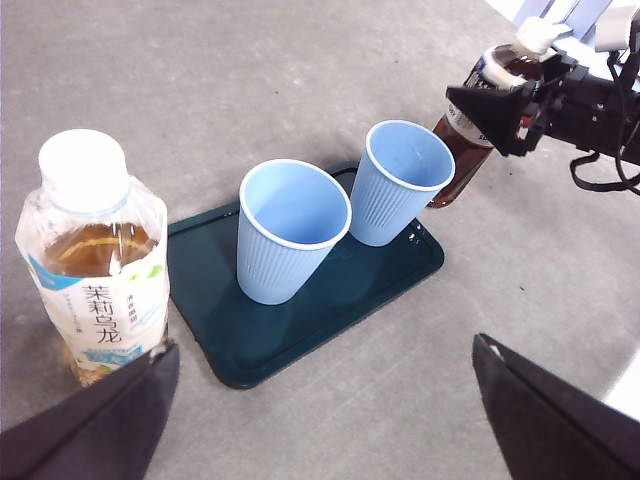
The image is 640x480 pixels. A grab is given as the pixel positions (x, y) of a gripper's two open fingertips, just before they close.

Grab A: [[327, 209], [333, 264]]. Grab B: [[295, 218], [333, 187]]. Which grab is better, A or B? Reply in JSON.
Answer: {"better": "B", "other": "finger_hits_object"}

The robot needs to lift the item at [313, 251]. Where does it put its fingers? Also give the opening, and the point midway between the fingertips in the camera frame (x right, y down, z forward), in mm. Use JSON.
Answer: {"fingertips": [[232, 201], [327, 270]], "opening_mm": 90, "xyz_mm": [-36, -4, 340]}

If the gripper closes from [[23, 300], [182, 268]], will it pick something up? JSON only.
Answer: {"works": false, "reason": "misses"}

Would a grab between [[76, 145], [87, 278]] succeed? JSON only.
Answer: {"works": true}

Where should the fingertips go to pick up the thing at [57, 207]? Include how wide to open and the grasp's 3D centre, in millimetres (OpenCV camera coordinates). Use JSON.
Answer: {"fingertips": [[5, 254], [173, 167]], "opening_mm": 80, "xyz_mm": [-100, -15, 200]}

